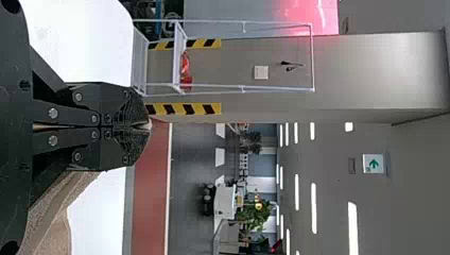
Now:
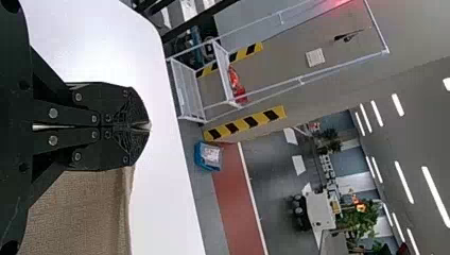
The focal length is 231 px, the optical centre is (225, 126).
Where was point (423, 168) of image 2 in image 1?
[313, 185]
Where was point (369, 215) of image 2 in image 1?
[263, 213]
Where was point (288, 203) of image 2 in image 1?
[200, 189]
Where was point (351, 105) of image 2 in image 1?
[279, 121]
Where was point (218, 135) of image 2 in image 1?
[153, 111]
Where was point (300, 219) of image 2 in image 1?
[206, 205]
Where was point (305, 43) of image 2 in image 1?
[257, 56]
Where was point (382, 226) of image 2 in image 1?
[270, 224]
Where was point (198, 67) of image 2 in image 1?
[153, 39]
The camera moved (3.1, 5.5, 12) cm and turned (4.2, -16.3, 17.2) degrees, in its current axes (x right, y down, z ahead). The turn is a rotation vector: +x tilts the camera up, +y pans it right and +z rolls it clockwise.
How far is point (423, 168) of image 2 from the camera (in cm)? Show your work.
Match in image 1: (313, 185)
Lens distortion: small
Corrected for the turn = (313, 185) rotated by (-4.2, 16.3, -17.2) degrees = (423, 170)
Shift in y = 170 - 168 = 2 px, too small to triangulate
Estimated depth: about 480.3 cm
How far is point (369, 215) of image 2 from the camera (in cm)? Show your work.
Match in image 1: (263, 213)
Lens distortion: small
Corrected for the turn = (263, 213) rotated by (-4.2, 16.3, -17.2) degrees = (369, 216)
Shift in y = 216 - 215 = 1 px, too small to triangulate
Estimated depth: about 749.4 cm
